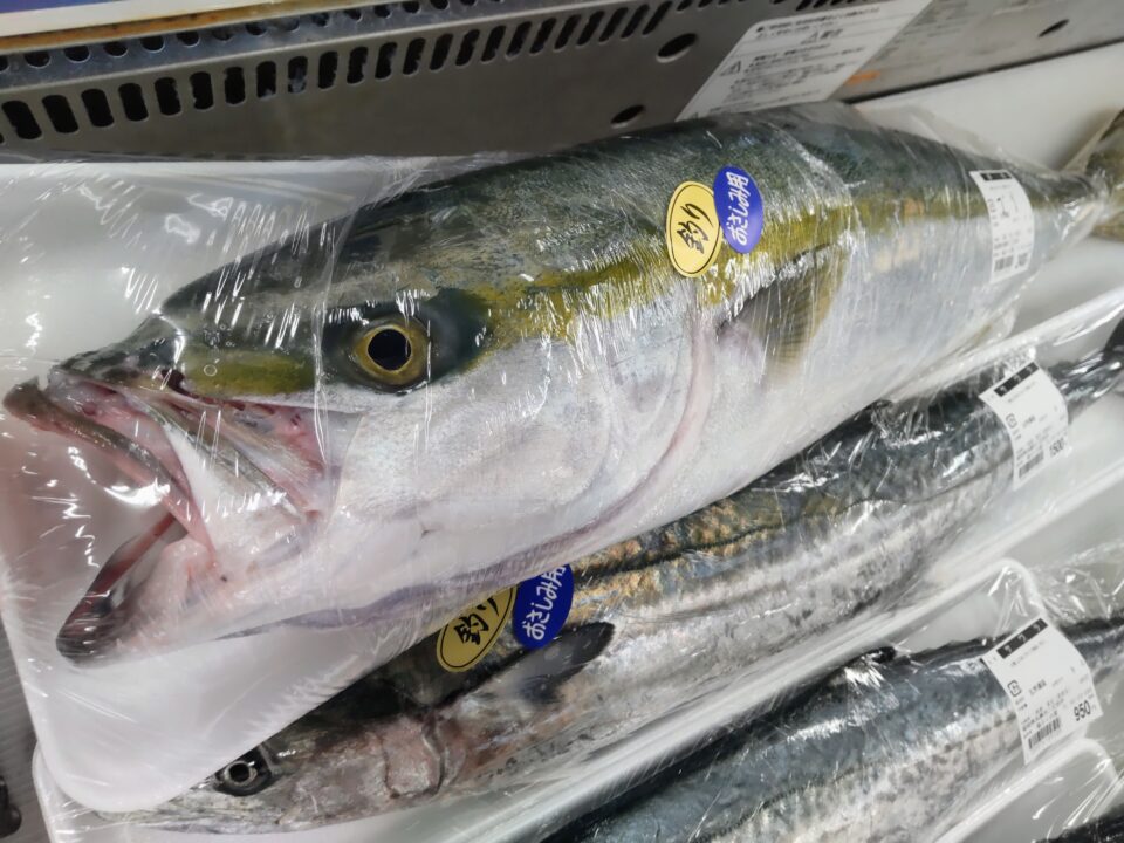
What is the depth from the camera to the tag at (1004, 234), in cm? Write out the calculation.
Edges: (996, 169), (1015, 276)
Actual size parallel to the image plane: about 6.0 cm
Size in the image = sqrt((1015 - 996)^2 + (276 - 169)^2) = 109 px
Focal length: about 780 px
Depth = focal length * actual size / size in the image = 780 * 6.0 / 109 = 42.9 cm
